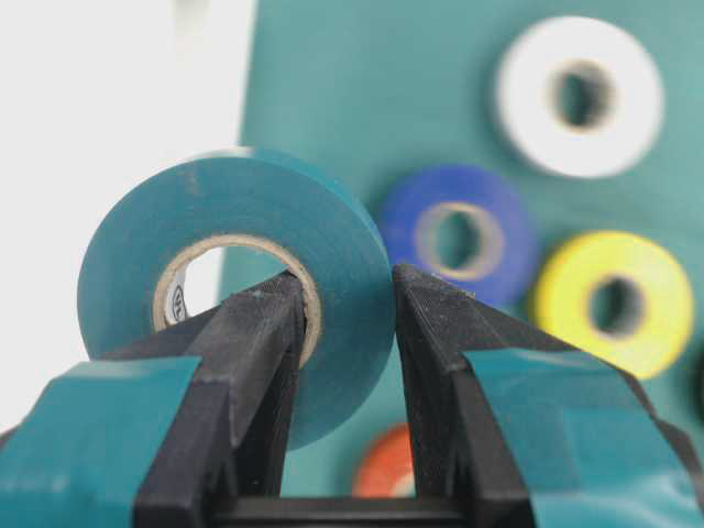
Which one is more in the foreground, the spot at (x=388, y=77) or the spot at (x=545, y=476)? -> the spot at (x=545, y=476)
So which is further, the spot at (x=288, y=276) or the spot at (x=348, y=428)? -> the spot at (x=348, y=428)
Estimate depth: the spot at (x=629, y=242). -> 34.9 centimetres
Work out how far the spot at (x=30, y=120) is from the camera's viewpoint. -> 33.5 centimetres
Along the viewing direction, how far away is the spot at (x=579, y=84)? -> 35.8 centimetres
